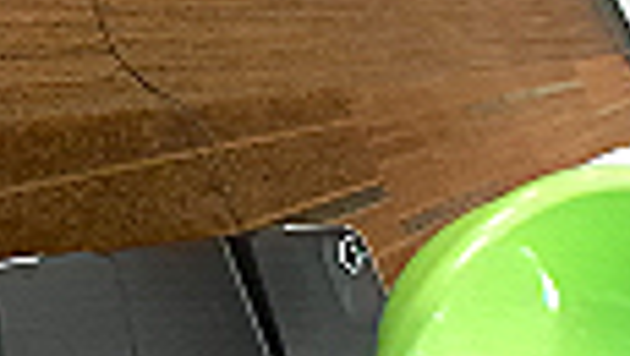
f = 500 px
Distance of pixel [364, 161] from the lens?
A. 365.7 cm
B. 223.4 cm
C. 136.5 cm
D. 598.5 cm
C. 136.5 cm

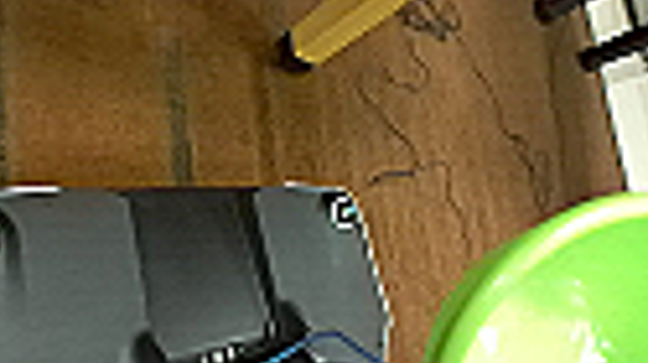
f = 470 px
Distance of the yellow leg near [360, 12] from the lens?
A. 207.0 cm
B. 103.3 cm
B. 103.3 cm

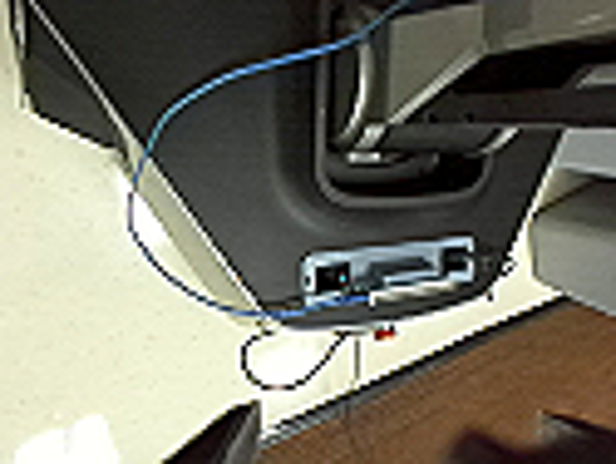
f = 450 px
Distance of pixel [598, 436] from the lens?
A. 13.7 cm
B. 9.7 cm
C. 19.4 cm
B. 9.7 cm

